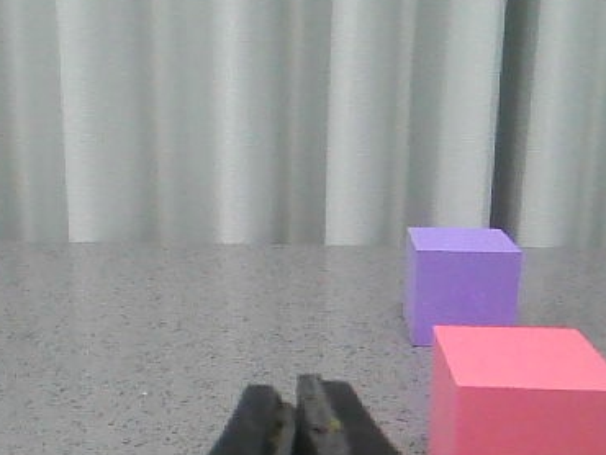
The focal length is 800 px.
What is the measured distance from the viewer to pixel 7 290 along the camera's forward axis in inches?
22.73

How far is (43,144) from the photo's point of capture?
718 mm

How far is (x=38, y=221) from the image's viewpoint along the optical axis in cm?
73.8

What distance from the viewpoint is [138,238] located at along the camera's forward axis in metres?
0.73

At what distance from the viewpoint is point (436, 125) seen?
708 millimetres

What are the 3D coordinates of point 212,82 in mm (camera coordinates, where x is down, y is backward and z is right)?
(-124, -692, -78)

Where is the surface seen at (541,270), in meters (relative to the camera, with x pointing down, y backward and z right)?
(0.034, -0.636, 0.188)

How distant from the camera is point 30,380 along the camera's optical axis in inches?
16.60

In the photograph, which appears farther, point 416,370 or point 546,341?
point 416,370

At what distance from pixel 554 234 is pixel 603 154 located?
0.280 feet

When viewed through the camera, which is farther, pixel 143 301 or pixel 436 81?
pixel 436 81

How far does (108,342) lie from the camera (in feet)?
1.56

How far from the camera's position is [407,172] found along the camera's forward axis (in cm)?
72.3

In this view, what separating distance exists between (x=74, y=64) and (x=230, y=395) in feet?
1.25

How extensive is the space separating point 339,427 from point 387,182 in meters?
0.62

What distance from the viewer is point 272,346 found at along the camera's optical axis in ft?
1.54

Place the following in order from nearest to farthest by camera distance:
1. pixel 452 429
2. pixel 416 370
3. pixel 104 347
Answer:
pixel 452 429, pixel 416 370, pixel 104 347

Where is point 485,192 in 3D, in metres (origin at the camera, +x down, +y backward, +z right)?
(-0.031, -0.709, 0.160)

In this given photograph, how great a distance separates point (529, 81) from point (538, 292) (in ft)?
0.68

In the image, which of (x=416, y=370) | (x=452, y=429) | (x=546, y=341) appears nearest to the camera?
(x=452, y=429)

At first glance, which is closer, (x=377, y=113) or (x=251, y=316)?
(x=251, y=316)

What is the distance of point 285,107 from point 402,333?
0.935ft

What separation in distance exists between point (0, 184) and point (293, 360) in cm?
40.6
